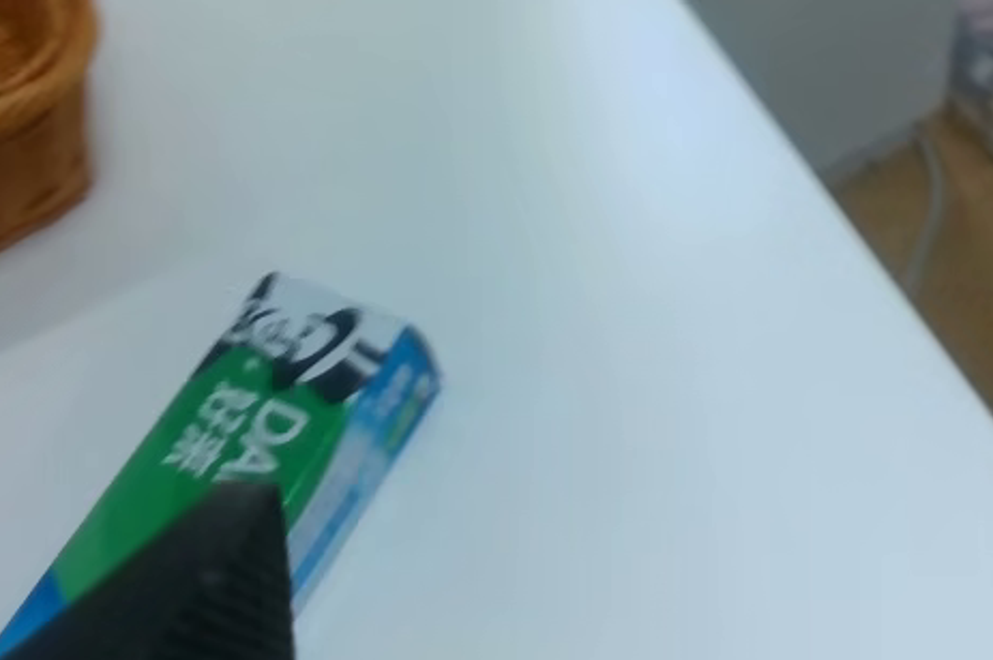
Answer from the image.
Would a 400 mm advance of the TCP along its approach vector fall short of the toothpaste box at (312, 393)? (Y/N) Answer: N
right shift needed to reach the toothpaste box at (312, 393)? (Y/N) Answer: N
